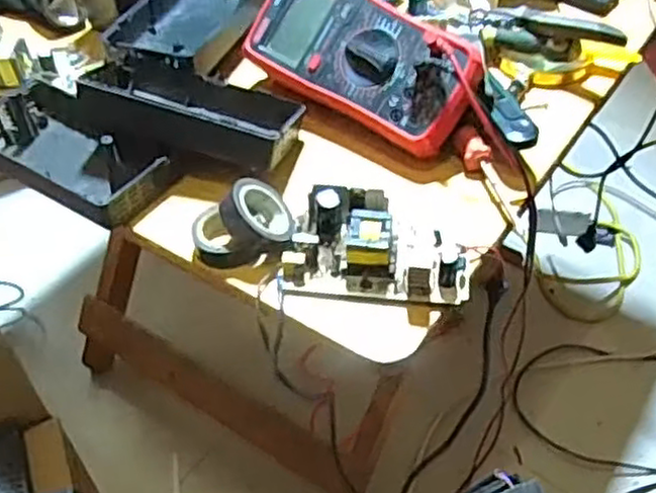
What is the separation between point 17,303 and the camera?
3.770ft

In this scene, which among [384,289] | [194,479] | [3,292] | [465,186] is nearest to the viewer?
[384,289]

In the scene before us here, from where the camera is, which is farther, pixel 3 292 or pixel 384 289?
pixel 3 292

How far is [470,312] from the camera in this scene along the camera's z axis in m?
1.038

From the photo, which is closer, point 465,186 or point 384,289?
point 384,289

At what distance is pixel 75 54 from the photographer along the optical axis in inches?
25.21

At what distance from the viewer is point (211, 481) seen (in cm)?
95.4

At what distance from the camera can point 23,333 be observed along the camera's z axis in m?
1.160

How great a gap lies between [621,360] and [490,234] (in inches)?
25.86

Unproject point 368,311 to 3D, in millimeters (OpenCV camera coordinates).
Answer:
(27, 43, 460)

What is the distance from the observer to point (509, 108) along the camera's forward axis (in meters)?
0.542

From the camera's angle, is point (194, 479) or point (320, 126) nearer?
point (320, 126)

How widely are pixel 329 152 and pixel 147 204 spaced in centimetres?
14.2

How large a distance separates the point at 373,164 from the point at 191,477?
0.599 metres

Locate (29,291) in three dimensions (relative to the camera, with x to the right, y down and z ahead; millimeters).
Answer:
(-470, 73, 1157)

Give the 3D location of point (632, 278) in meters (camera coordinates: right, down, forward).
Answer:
(0.507, 0.055, 1.165)

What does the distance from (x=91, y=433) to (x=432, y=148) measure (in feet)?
2.385

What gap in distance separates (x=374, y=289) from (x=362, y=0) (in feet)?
0.765

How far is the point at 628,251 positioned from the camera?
1210 mm

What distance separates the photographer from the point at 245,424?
3.050ft

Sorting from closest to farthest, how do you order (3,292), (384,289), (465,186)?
(384,289) < (465,186) < (3,292)

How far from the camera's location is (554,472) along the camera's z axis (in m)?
0.939

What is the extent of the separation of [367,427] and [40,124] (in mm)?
499
